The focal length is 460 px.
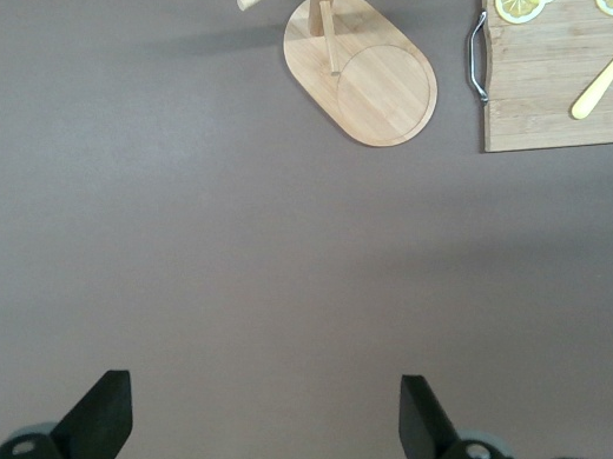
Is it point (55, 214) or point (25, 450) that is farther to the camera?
point (55, 214)

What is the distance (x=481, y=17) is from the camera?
1.880 feet

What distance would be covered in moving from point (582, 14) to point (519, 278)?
1.131ft

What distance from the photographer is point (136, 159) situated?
598 mm

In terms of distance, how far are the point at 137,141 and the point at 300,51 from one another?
24.2 centimetres

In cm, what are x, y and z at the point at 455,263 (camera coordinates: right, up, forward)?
(20.4, -4.6, 63.0)

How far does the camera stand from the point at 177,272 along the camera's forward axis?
621 millimetres

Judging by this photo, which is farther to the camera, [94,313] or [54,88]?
[94,313]

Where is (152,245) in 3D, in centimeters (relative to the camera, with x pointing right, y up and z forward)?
(-20.9, -2.2, 61.5)

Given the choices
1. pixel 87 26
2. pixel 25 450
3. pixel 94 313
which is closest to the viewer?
pixel 25 450

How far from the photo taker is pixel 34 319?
24.63 inches

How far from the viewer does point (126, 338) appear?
63.3cm

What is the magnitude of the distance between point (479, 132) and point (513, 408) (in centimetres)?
39.9

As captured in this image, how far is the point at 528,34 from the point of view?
1.876ft

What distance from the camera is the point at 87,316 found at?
2.057 feet

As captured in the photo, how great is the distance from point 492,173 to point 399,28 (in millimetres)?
225

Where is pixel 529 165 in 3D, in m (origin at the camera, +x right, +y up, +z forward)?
(0.298, 0.086, 0.614)

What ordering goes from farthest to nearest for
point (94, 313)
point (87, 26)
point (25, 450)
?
point (94, 313)
point (87, 26)
point (25, 450)

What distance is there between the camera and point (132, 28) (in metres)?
0.574

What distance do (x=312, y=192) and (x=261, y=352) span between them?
236 millimetres

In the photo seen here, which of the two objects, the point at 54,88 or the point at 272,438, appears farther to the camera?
the point at 272,438

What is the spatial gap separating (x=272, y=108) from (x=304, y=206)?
0.442 feet

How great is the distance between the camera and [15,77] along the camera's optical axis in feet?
1.896
